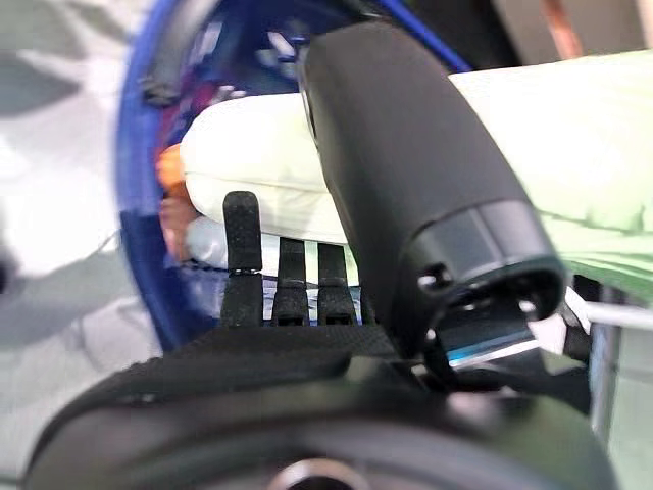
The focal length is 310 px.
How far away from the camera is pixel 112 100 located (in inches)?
16.97
